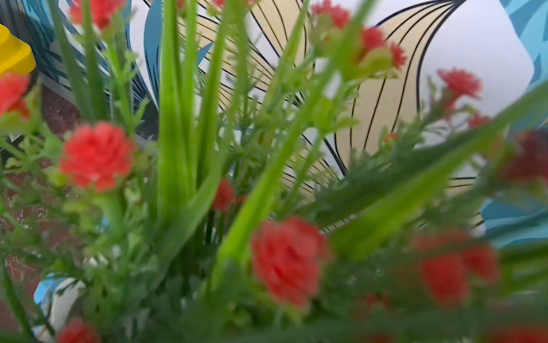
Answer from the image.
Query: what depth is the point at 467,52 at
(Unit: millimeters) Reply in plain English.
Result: The depth is 349 millimetres.
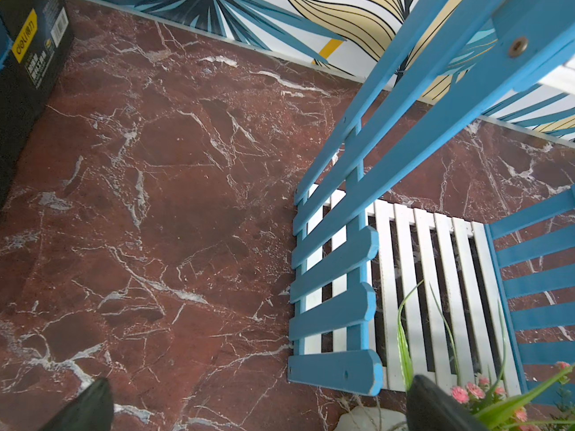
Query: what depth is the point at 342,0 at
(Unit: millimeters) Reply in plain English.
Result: The depth is 445 millimetres.
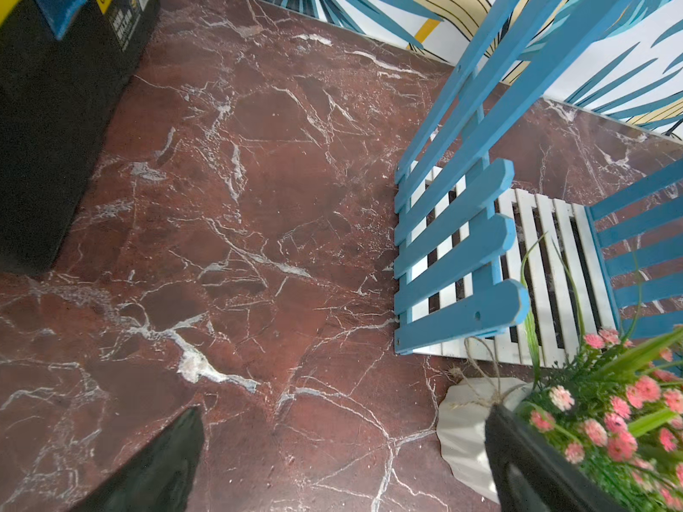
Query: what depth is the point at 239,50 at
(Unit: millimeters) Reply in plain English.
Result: The depth is 364 millimetres.
